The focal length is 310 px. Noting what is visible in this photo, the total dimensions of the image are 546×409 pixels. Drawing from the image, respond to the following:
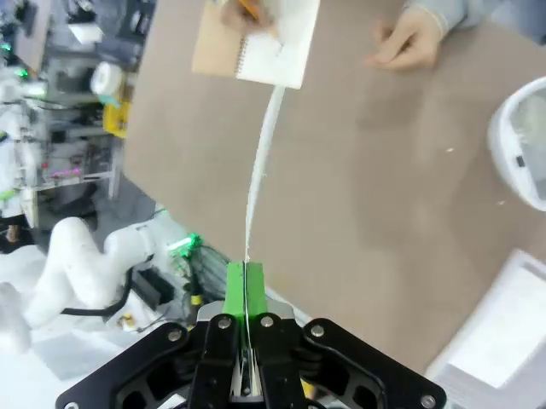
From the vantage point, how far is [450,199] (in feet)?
1.323

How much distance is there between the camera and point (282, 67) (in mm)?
506

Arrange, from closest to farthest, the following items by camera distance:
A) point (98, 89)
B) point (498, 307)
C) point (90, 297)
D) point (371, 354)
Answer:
1. point (371, 354)
2. point (498, 307)
3. point (90, 297)
4. point (98, 89)

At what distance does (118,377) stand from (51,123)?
8.274ft

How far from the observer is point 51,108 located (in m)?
1.723

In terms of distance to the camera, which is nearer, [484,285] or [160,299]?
[484,285]

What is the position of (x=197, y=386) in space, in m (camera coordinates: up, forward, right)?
(-0.048, 0.075, -0.021)

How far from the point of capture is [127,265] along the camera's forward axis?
2.548 ft

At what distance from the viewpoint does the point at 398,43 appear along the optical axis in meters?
0.308

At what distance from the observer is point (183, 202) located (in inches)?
28.33

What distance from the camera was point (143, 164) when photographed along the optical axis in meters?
0.787

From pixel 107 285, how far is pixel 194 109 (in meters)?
0.481

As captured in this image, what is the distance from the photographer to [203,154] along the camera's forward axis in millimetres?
654

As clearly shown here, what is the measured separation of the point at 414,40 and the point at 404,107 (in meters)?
0.125

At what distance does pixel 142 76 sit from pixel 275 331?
2.705 feet

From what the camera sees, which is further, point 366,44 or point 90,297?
point 90,297

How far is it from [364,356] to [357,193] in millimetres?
417

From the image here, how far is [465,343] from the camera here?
41.8 centimetres

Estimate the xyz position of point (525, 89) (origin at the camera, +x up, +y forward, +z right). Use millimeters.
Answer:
(122, 217, 251)

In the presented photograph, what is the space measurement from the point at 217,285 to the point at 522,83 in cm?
90.1

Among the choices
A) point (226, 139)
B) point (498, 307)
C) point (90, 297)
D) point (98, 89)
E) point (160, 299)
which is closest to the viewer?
point (498, 307)

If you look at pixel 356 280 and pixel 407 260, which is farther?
pixel 356 280

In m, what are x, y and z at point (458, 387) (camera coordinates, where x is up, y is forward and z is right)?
(-0.321, 0.430, 0.337)
